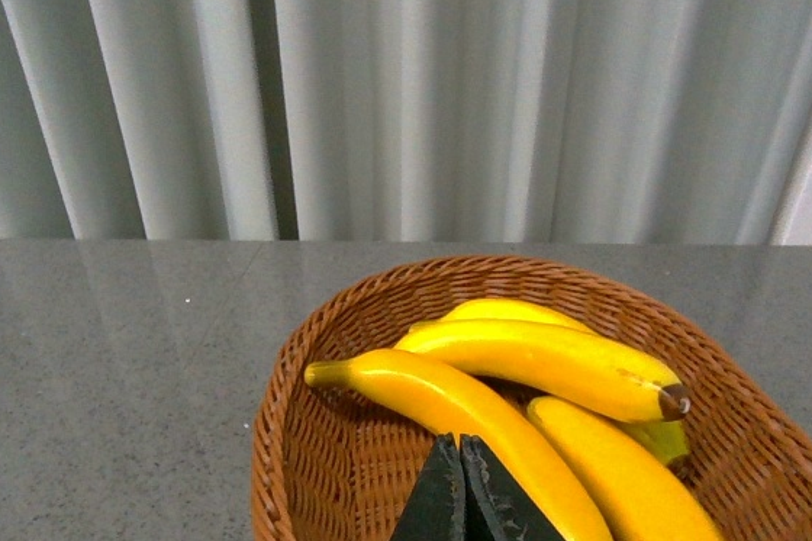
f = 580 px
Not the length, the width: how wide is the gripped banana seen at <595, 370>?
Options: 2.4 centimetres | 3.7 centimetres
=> 3.7 centimetres
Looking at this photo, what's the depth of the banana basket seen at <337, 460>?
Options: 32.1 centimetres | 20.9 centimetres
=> 32.1 centimetres
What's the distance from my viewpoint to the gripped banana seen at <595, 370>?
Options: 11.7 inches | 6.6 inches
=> 11.7 inches
